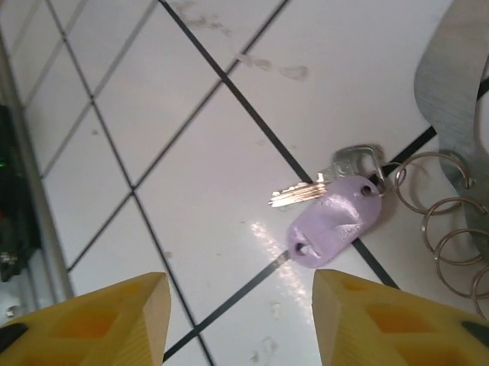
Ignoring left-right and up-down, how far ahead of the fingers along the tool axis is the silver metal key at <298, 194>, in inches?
2.6 in

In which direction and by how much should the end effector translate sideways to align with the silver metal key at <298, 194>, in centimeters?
2.7 cm to the right

